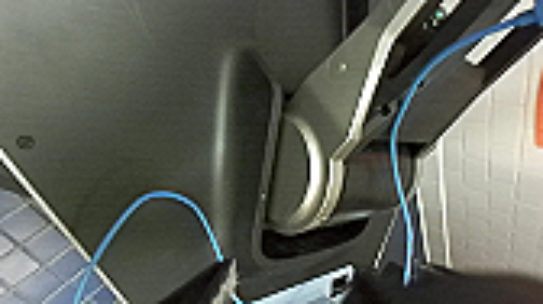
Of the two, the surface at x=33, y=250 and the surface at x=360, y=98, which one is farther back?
The surface at x=33, y=250.
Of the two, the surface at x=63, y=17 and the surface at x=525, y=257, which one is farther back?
The surface at x=525, y=257.
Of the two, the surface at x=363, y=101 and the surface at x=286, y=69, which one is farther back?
The surface at x=286, y=69.
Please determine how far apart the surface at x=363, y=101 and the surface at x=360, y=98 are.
About 0.4 cm.
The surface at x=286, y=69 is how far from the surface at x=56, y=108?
About 24.3 cm.
